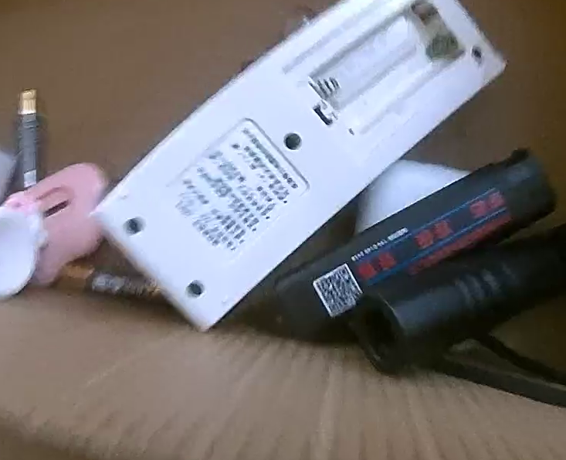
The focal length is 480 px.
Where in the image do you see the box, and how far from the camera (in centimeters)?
(230, 402), 7.5 centimeters

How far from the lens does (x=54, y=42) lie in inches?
7.00

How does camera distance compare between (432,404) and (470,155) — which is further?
(470,155)

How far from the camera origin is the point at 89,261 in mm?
160

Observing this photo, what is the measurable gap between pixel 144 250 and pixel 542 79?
5.57 inches

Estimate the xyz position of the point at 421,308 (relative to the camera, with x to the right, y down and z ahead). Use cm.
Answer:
(3.1, 1.7, 10.3)

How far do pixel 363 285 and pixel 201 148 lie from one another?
54 millimetres

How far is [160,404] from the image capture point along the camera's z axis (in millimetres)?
70

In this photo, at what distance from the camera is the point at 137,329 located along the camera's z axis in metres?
0.117

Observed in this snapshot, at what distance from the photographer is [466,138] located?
0.479ft

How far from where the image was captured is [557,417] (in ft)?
0.261

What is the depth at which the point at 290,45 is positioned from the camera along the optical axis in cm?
12.0

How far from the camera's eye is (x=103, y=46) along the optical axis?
0.173 meters

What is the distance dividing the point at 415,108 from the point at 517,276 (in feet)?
0.177

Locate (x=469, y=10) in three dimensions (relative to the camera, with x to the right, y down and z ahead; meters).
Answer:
(0.065, -0.083, 0.152)

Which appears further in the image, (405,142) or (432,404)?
(405,142)

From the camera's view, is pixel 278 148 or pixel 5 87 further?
pixel 5 87
